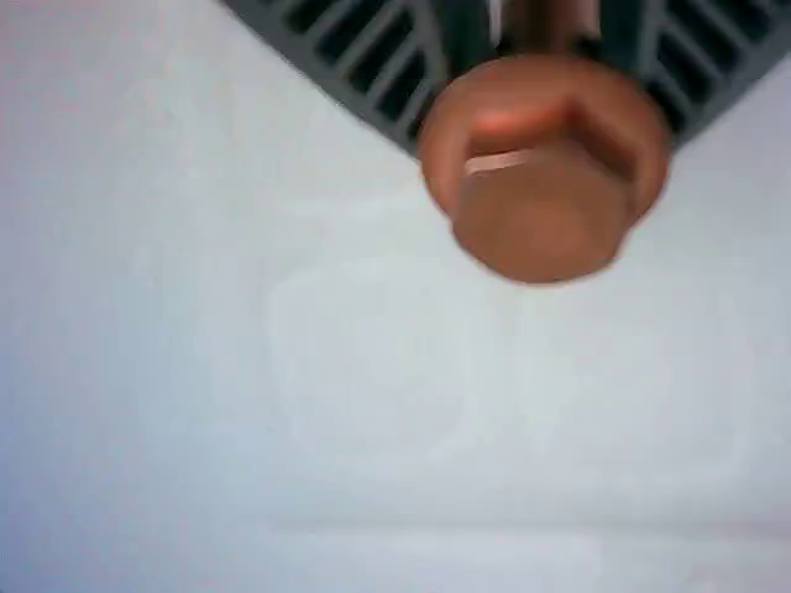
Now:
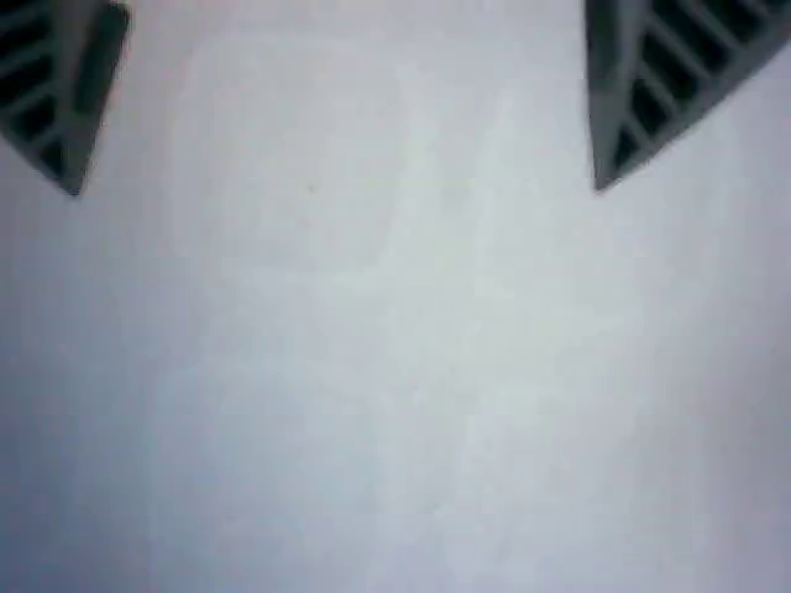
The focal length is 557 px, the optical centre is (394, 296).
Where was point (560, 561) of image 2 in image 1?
out of view
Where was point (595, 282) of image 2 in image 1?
[305, 490]
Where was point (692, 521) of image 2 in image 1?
out of view
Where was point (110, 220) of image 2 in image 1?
out of view
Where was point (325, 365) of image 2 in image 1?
out of view
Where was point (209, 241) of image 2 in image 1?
out of view
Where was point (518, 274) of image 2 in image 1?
[231, 489]
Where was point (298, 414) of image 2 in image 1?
out of view
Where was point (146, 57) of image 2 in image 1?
out of view
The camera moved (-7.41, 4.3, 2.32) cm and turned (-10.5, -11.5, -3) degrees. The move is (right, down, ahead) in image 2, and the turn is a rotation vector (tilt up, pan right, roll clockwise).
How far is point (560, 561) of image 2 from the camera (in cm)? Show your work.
In image 1: out of view, so can't triangulate
Depth: about 24.2 cm
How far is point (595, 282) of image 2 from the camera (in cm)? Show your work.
In image 1: (305, 490)
Lens distortion: small
Without the rotation = (305, 490) rotated by (10.5, 11.5, 3) degrees = (412, 378)
Parallax in x = 412 - 595 = -183 px
Pixels from centre = 412 - 394 = 18 px
Depth = (focal length * move right - pixels from centre * move ahead) / parallax = (557 * (-7.41) - 18 * 2.32) / (-183) = (-4127.37 - 41.76) / (-183) = -4169.13 / (-183) = 22.8 cm
